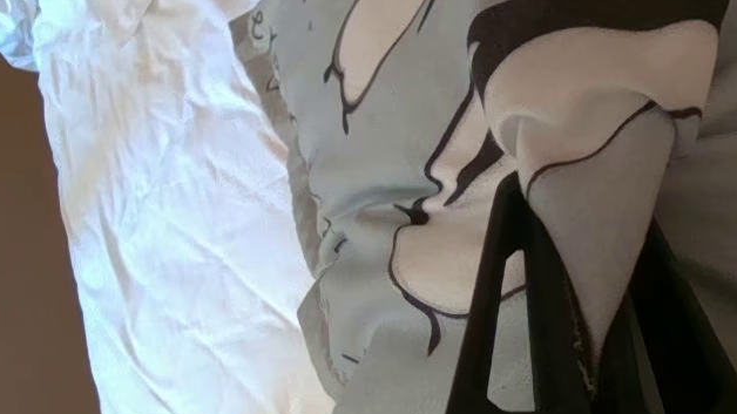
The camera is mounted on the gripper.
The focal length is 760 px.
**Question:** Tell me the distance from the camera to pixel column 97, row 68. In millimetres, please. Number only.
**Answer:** 1204

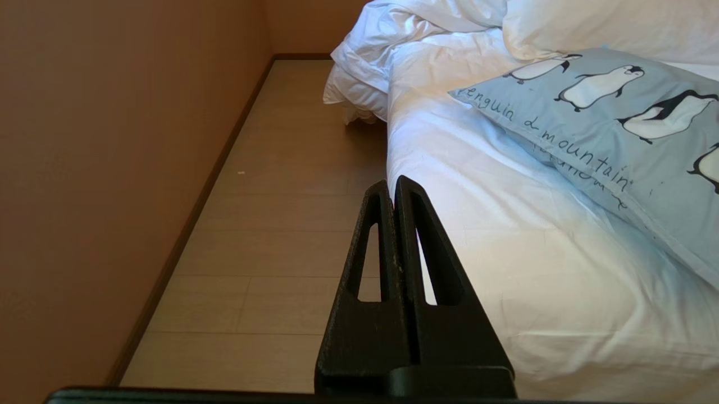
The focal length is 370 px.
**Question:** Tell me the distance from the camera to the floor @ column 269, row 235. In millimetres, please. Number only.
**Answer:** 1351

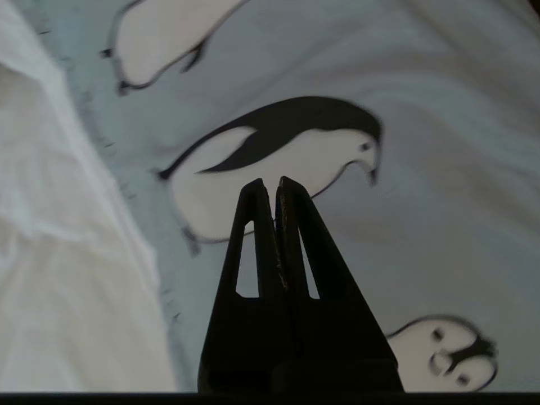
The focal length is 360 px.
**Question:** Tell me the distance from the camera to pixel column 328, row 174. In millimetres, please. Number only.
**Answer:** 189

